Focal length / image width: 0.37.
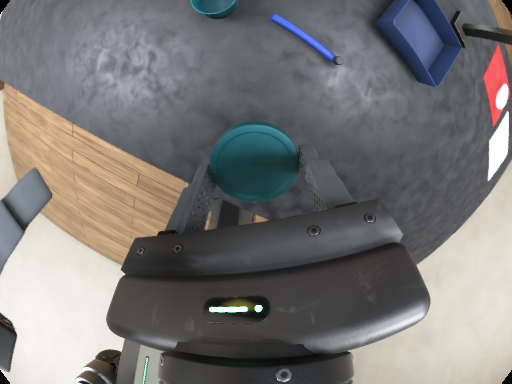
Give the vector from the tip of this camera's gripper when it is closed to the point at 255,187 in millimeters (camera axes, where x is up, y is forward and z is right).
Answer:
(-19, 5, 0)

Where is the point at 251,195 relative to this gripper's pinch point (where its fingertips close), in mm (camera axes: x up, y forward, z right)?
(-25, 10, -3)

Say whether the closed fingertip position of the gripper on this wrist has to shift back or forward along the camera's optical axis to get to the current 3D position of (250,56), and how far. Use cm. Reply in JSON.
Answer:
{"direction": "forward", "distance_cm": 8.5}

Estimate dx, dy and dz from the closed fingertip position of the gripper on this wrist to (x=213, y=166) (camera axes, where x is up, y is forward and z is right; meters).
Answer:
(-0.003, -0.010, -0.032)

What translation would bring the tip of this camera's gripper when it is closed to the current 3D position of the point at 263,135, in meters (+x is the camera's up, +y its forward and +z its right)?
(0.017, -0.023, 0.006)

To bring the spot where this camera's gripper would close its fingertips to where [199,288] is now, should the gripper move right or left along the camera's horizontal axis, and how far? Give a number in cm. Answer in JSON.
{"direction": "left", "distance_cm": 1.6}

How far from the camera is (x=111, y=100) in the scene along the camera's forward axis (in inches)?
10.19

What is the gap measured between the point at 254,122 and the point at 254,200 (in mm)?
67

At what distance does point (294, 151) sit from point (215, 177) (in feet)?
0.21

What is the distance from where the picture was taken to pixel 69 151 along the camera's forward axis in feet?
3.46

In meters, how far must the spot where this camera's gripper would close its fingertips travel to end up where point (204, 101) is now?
0.20

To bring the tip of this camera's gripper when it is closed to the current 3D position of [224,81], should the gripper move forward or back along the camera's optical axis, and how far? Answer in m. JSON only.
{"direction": "forward", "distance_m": 0.110}

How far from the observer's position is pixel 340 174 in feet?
1.20

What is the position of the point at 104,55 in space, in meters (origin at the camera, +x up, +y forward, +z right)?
(0.254, 0.200, -0.282)

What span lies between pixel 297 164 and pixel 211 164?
66 mm

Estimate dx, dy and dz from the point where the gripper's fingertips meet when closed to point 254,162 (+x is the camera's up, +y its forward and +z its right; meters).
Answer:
(0.000, -0.009, 0.000)

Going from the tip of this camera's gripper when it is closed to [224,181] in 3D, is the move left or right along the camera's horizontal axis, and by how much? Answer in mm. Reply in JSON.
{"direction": "left", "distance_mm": 25}

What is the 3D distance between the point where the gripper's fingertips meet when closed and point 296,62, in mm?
211

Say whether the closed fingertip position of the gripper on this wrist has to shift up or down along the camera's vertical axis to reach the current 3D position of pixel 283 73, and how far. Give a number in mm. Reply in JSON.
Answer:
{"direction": "up", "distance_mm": 164}

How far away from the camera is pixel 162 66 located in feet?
0.77
